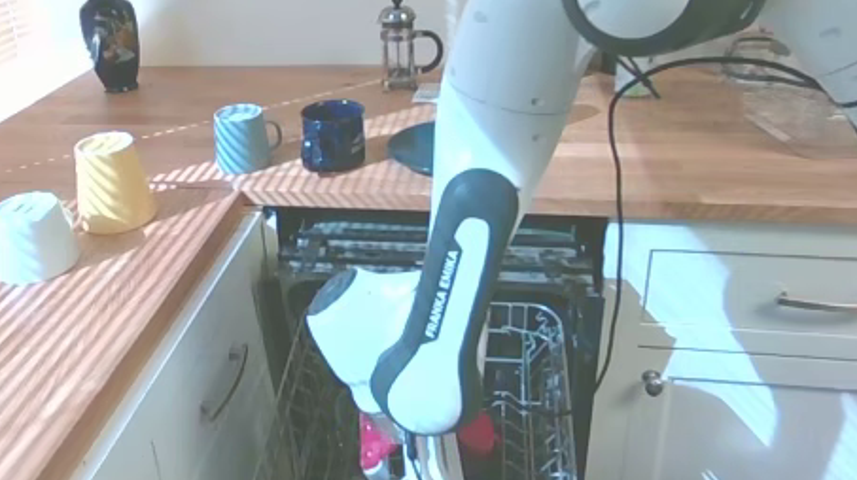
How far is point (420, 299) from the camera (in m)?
0.630
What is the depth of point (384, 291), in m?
0.745
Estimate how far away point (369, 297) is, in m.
0.746
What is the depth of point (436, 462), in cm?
74.1
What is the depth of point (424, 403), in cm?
64.0
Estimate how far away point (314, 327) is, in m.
0.756
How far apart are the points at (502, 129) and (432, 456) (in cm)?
35.1
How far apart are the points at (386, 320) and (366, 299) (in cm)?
3.2
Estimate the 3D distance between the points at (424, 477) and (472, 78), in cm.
39.7
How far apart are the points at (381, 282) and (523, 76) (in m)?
0.273
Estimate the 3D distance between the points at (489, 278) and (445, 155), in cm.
10.7
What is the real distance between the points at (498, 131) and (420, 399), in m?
0.239
